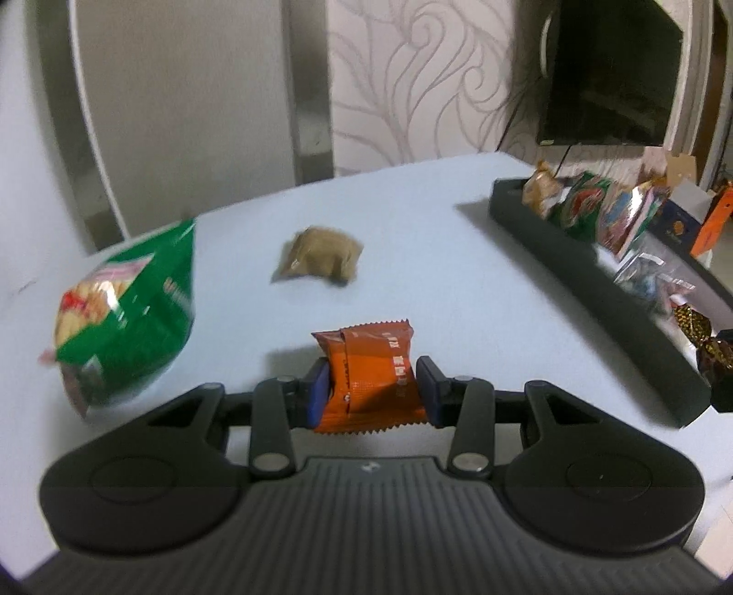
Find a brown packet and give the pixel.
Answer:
(320,259)

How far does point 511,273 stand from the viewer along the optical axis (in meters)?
0.280

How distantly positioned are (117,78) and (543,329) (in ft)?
1.736

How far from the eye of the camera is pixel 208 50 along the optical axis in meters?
0.312

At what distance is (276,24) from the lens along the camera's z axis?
32.7 centimetres

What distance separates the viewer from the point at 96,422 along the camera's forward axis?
162 mm

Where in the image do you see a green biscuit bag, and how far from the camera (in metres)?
(123, 311), 0.149 metres

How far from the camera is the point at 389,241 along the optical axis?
0.315 metres

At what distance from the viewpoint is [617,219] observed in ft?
0.783

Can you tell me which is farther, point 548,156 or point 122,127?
point 548,156

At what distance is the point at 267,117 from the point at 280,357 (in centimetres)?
34.1

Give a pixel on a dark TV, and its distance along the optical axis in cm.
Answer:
[609, 73], 56.4 cm

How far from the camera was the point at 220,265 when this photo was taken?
29.0cm

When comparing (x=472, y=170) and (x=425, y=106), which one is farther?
(x=425, y=106)

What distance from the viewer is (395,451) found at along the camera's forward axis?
0.167 metres

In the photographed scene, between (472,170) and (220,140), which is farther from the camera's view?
(472,170)

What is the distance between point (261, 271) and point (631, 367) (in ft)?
1.023

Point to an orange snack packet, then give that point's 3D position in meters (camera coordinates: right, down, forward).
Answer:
(369,375), at (0.000, 0.037, 0.132)

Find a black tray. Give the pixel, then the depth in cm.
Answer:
(595,293), 23.1 cm

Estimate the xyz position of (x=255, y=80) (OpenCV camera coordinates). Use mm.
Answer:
(-149, -262, 366)

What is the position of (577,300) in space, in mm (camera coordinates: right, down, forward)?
(176, 14, 253)

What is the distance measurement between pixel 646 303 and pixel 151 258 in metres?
0.346
